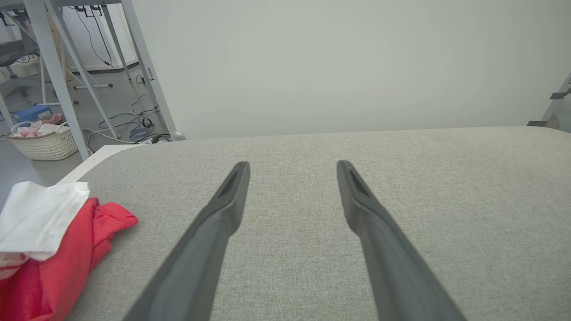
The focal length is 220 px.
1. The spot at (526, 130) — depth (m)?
Estimated at 0.459 m.
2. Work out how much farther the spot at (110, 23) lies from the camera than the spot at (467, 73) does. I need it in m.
Something like 1.243 m.
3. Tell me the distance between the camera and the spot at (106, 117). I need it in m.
I'd say 1.152 m.
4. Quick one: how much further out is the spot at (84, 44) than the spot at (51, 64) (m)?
About 1.283 m further away.
